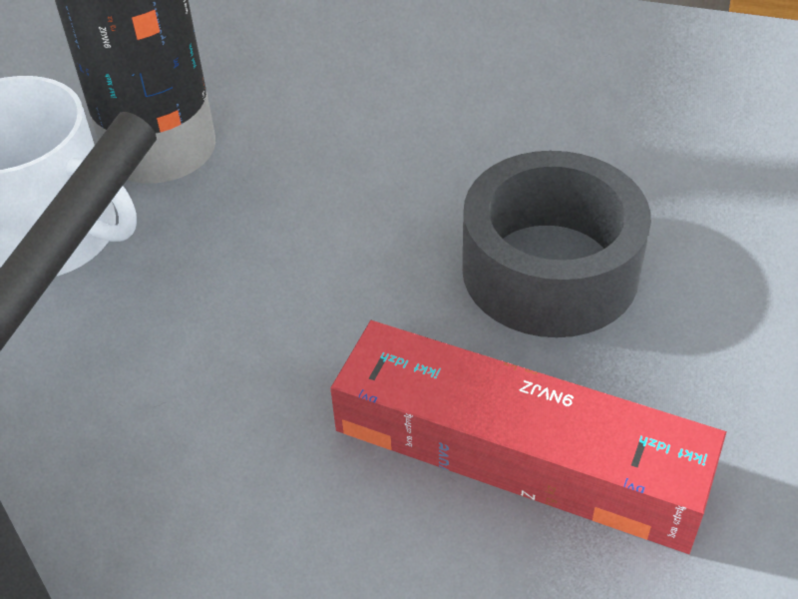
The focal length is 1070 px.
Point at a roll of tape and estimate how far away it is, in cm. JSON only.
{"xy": [560, 203], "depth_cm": 64.9}
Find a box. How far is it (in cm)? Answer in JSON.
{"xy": [530, 433], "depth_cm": 51.4}
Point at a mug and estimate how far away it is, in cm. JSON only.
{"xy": [36, 183], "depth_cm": 59.6}
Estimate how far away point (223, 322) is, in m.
0.619
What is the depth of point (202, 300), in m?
0.631
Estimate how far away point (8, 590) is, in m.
0.405
